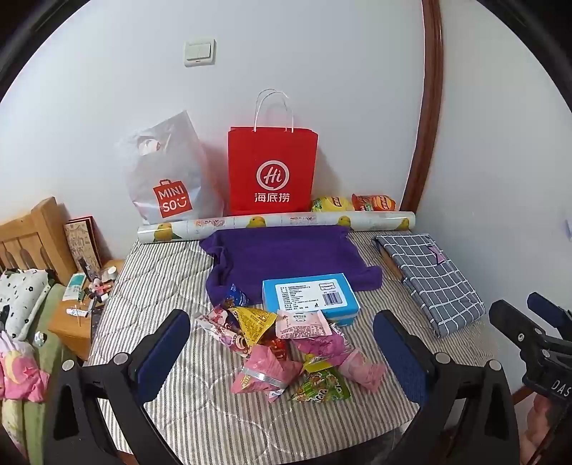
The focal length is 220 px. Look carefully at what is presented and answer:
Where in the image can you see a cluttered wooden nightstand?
(72, 315)

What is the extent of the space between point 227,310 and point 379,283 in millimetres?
328

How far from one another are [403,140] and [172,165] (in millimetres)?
784

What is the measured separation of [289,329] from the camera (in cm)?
29.4

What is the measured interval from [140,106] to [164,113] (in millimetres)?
90

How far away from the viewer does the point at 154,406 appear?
22.3 centimetres

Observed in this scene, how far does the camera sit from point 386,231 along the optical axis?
67.4cm

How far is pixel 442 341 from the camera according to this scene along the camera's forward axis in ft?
1.117

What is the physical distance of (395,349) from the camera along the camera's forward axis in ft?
0.262

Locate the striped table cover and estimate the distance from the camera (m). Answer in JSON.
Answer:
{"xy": [171, 286], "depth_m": 0.427}

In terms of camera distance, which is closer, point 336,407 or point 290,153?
point 336,407

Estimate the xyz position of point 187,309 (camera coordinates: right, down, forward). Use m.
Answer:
(-0.183, 0.118, 0.385)

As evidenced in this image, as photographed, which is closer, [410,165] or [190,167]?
[190,167]

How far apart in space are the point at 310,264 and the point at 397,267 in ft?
0.746

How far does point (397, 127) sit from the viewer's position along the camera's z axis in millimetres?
636

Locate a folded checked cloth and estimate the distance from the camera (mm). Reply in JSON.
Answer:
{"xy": [429, 279], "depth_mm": 456}

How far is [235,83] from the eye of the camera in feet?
1.598

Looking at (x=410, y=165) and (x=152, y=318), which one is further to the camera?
(x=410, y=165)

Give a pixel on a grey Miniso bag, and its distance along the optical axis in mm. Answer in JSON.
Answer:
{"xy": [167, 175], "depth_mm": 459}

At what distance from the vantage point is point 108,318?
0.329m

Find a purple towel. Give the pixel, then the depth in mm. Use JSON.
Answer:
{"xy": [286, 258], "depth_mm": 525}

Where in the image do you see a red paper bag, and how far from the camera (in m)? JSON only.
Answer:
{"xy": [271, 171], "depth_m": 0.544}

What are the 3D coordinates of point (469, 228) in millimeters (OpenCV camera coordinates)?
(626, -68, 532)
